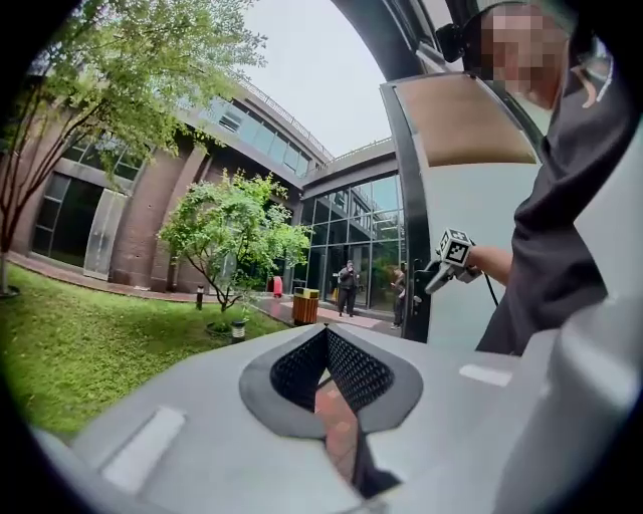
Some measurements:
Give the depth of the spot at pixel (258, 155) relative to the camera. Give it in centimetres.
547 centimeters.

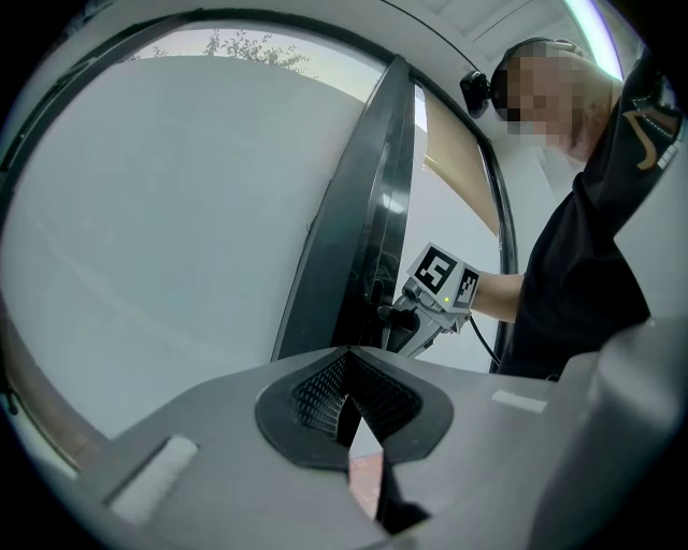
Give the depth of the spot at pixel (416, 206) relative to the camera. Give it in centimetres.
37 centimeters.

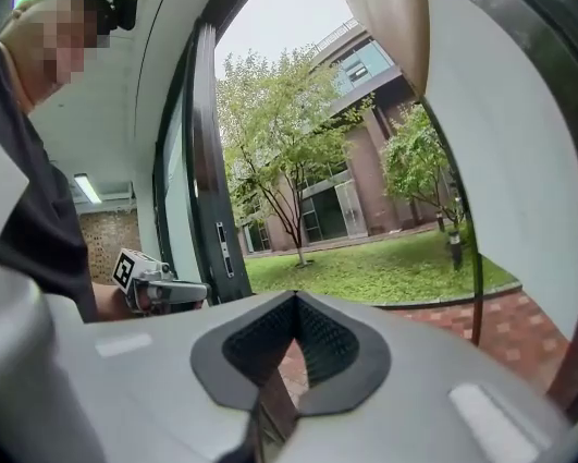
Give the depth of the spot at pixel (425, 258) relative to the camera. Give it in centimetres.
244 centimeters.

